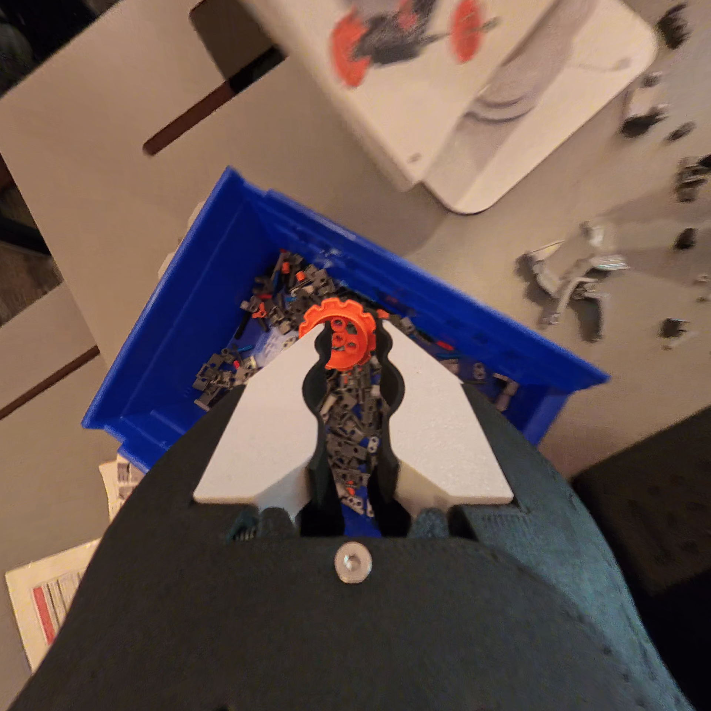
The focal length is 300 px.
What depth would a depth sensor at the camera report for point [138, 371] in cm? 23.0 cm
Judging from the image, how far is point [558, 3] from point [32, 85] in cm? 57.3 cm
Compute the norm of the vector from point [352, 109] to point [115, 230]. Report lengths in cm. 35.0 cm
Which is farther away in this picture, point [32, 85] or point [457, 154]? point [32, 85]
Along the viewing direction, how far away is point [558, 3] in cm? 27.5 cm
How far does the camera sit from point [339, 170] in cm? 30.2 cm
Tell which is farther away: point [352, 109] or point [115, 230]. point [115, 230]
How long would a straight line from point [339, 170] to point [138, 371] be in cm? 26.0 cm
